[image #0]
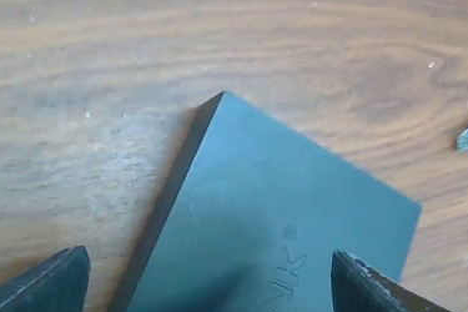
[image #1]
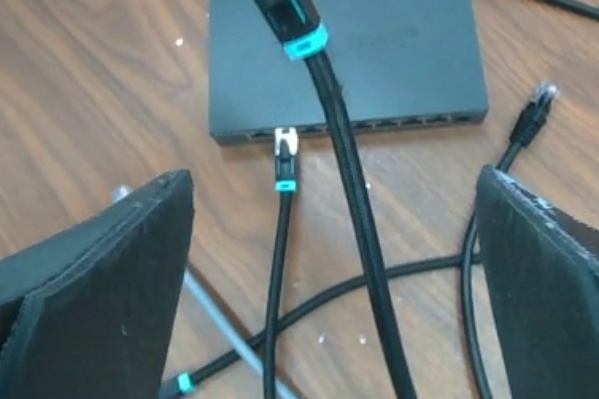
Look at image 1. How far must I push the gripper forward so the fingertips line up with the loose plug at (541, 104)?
15.2 cm.
